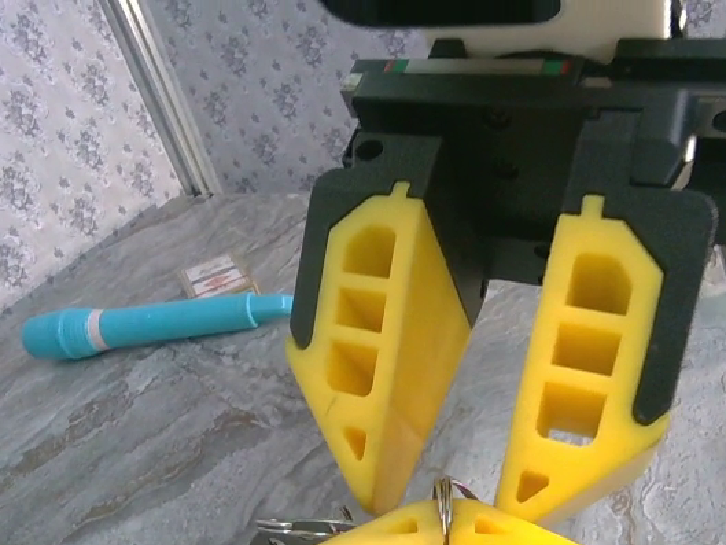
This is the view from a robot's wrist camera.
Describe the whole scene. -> A black gripper with two yellow, hollowed-out fingers hangs over a grey marble-look surface. A teal stick-like object and a small flat item lie on the left, and something yellow with shiny metal pieces is at the bottom edge. Walls with a floral pattern are in the background.
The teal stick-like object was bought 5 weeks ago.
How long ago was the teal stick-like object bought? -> 5 weeks ago
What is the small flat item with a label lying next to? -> It is lying next to the teal stick-like object on the grey surface.
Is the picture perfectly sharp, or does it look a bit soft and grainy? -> A bit soft and grainy.
Lateral offset, tool tip to the teal pen-like stick seen at [154, 324]? Roughly is fine. Tell me briefly. -> About 25 cm left, I think.
